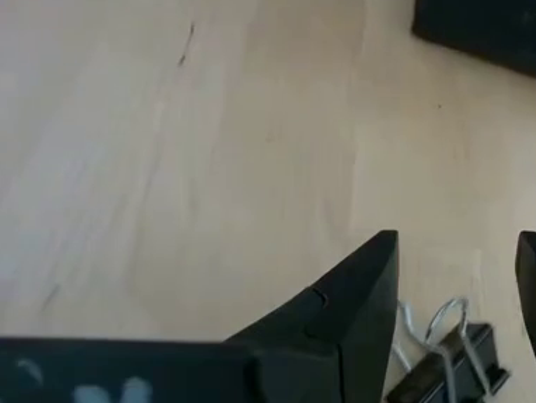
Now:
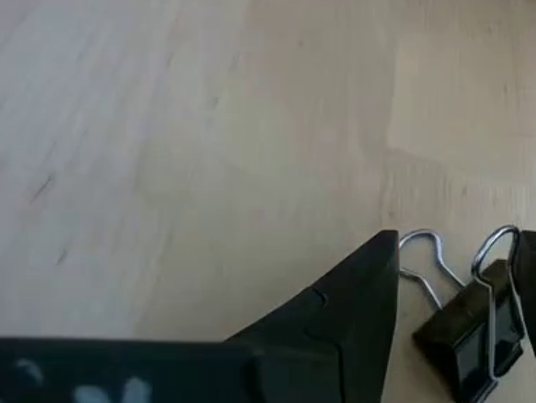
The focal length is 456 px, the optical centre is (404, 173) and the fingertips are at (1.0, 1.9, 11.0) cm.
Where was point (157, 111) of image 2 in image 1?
[146, 216]
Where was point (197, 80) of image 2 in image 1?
[179, 183]
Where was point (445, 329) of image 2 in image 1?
[416, 387]
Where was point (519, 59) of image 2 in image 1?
[469, 129]
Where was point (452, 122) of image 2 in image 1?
[408, 198]
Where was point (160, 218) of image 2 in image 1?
[151, 313]
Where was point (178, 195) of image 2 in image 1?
[166, 291]
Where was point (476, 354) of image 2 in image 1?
out of view
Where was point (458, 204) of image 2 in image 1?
[413, 279]
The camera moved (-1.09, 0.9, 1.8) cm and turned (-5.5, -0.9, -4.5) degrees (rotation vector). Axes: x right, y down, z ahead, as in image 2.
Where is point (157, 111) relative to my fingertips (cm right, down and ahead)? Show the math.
In image 1: (146, 216)
Lens distortion: small
Corrected for the turn = (146, 216) rotated by (5.5, 0.9, 4.5) degrees = (155, 152)
Shift in y = 152 − 111 = 41 px
Pixels from centre = 152 − 173 = -21 px
Depth = (focal length × move down − pixels from centre × move ahead) ÷ shift = (456 × 0.9 − (-21) × 1.8) ÷ 41 = (410.4 − (-37.8)) ÷ 41 = 448.2 ÷ 41 = 10.9 cm
Right of the camera = (x − centre x) × depth ÷ focal length = (157 − 404) × 10.9 ÷ 456 = -5.9 cm
Down from the camera = (y − centre y) × depth ÷ focal length = (111 − 173) × 10.9 ÷ 456 = -1.5 cm
Offset = (right, down, depth) − fingertips = (-5.9, -1.5, 10.9) − (1.0, 1.9, 11.0) = (-6.9, -3.4, -0.1) cm
Between the fingers? no
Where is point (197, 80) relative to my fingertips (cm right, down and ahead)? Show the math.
In image 1: (179, 183)
Lens distortion: small
Corrected for the turn = (179, 183) rotated by (5.5, 0.9, 4.5) degrees = (189, 122)
Shift in y = 122 − 80 = 42 px
Pixels from centre = 122 − 173 = -51 px
Depth = (focal length × move down − pixels from centre × move ahead) ÷ shift = (456 × 0.9 − (-51) × 1.8) ÷ 42 = (410.4 − (-91.8)) ÷ 42 = 502.2 ÷ 42 = 12.0 cm
Right of the camera = (x − centre x) × depth ÷ focal length = (197 − 404) × 12.0 ÷ 456 = -5.4 cm
Down from the camera = (y − centre y) × depth ÷ focal length = (80 − 173) × 12.0 ÷ 456 = -2.4 cm
Offset = (right, down, depth) − fingertips = (-5.4, -2.4, 12.0) − (1.0, 1.9, 11.0) = (-6.4, -4.3, 1.0) cm
Between the fingers? no
